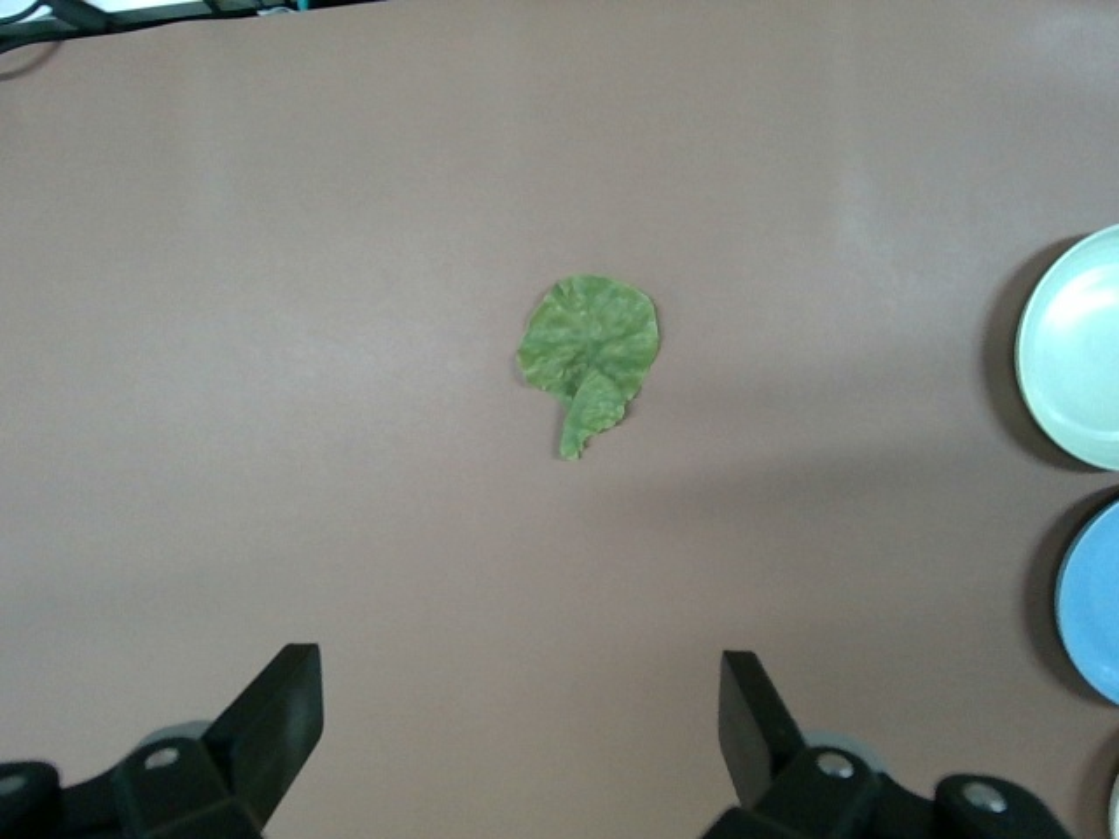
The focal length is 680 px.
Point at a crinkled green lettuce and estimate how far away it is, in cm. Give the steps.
Position in the image: (591, 355)
Opposite edges: (523, 335), (637, 392)
Apparent span = √((637 − 523)² + (392 − 335)²) = 127 px
True span ≈ 10.3 cm
Depth = focal length × true span ÷ apparent span = 680 × 10.3 ÷ 127 = 55.1 cm
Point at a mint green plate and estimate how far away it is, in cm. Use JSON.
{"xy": [1076, 350], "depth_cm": 54.9}
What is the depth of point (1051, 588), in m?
0.572
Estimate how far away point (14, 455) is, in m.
0.555
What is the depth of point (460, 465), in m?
0.559
